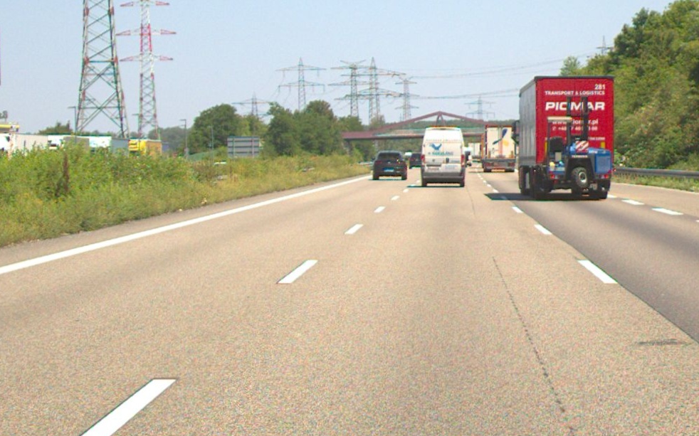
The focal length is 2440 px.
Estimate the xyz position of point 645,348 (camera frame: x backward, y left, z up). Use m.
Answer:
(-18.59, -2.26, -0.99)

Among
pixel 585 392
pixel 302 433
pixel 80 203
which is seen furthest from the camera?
pixel 80 203

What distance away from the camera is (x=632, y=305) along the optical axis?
23.6 m

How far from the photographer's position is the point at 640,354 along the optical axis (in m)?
18.1

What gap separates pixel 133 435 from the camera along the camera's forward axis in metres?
13.1

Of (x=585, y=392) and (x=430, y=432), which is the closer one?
(x=430, y=432)

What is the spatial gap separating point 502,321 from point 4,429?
8630mm

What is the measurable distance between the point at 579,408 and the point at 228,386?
2.51 metres

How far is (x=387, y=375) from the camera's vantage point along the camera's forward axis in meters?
16.4

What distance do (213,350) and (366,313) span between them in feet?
13.6

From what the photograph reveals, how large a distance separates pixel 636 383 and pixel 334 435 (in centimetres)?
335

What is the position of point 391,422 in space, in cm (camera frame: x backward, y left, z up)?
(-1365, -24, -114)

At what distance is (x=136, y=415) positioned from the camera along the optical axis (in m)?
13.9

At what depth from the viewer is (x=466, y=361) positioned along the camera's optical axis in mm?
17511

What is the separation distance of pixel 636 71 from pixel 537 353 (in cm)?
6023

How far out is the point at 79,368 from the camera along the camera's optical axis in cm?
1699

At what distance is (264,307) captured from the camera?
23.5 meters

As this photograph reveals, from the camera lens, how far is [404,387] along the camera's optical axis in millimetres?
15570

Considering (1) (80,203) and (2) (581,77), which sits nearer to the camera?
(1) (80,203)

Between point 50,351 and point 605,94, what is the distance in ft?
199

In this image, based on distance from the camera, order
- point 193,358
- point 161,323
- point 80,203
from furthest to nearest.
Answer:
point 80,203
point 161,323
point 193,358

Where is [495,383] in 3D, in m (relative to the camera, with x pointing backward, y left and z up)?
(-15.80, -0.94, -1.06)

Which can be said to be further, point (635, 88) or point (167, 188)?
point (635, 88)
